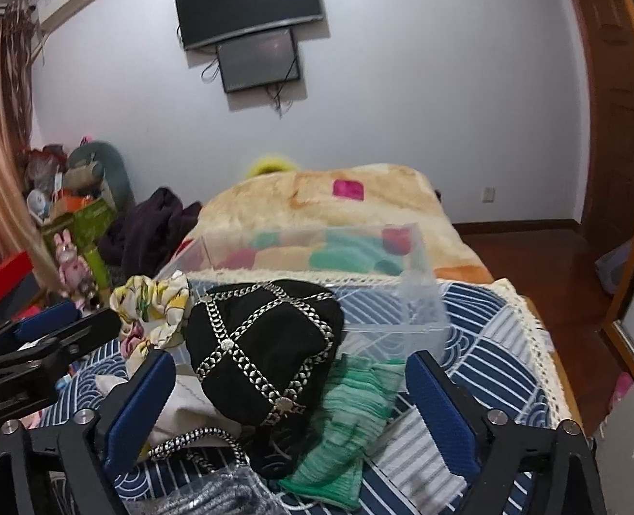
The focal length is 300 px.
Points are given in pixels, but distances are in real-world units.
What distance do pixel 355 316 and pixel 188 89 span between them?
1.592 meters

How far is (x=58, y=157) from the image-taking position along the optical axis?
4.303ft

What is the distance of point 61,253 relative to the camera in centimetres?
82.2

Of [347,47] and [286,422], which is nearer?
[286,422]

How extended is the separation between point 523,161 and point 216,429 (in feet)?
6.599

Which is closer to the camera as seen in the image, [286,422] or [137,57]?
[286,422]

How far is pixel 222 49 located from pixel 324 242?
1402 millimetres

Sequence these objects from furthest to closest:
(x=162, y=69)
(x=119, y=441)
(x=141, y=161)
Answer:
(x=141, y=161)
(x=162, y=69)
(x=119, y=441)

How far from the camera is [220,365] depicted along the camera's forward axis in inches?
6.12

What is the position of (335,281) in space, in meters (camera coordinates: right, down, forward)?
(0.022, 0.029, 0.360)

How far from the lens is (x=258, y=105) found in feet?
4.568

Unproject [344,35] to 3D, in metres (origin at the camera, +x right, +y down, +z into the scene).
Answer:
(0.169, -1.122, 1.199)

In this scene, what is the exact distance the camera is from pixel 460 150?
58.13 inches

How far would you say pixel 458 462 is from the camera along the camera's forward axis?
0.208ft

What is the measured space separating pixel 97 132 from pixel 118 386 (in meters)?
2.034

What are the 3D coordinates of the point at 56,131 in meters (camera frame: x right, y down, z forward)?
(-1.762, -0.927, 1.340)

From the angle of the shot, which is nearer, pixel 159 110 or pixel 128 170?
pixel 159 110

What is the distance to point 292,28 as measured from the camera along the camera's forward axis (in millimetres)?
1177

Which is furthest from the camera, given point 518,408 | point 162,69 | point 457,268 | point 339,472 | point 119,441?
point 162,69

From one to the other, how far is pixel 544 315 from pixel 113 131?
2507 millimetres

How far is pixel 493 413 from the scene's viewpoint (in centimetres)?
6.8

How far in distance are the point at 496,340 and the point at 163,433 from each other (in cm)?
26.8

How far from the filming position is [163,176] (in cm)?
156.4
